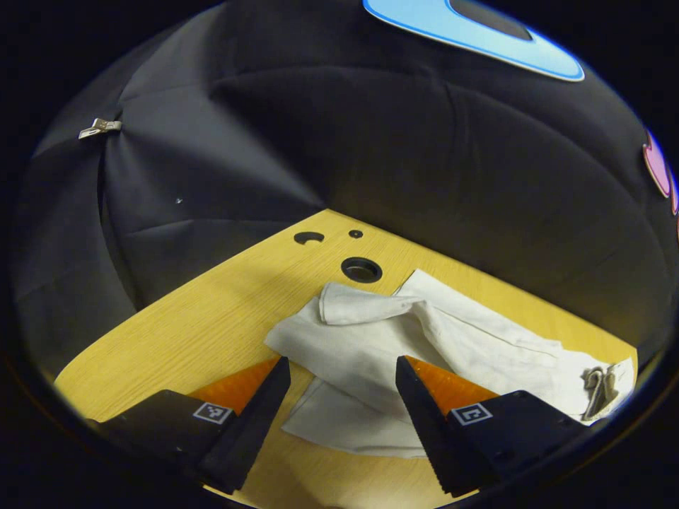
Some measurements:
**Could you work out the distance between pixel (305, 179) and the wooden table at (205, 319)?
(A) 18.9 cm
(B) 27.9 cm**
(B) 27.9 cm

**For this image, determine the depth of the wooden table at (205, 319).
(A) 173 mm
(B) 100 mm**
(A) 173 mm

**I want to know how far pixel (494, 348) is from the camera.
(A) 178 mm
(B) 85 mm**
(A) 178 mm

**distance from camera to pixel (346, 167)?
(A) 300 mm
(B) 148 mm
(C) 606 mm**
(A) 300 mm

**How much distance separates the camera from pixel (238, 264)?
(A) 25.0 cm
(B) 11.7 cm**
(A) 25.0 cm

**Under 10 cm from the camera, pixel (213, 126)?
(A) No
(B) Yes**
(A) No

